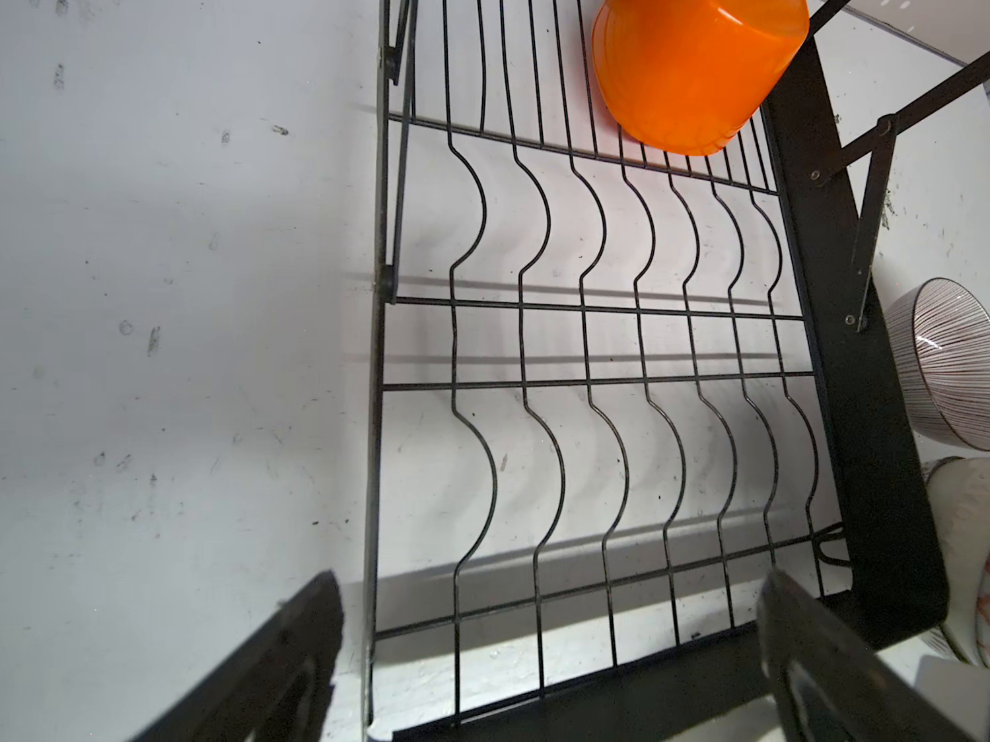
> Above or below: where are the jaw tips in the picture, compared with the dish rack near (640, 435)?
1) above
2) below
2) below
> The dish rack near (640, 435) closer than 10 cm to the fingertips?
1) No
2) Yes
1) No
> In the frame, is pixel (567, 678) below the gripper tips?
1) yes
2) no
1) yes
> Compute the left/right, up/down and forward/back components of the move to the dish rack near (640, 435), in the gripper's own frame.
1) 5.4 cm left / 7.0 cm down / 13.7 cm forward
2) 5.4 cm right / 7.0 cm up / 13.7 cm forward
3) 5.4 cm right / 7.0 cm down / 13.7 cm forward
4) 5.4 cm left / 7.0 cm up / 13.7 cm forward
3) 5.4 cm right / 7.0 cm down / 13.7 cm forward
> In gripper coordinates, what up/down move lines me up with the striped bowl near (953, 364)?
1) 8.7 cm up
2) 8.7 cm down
2) 8.7 cm down
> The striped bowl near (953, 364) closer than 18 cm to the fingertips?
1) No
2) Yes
1) No
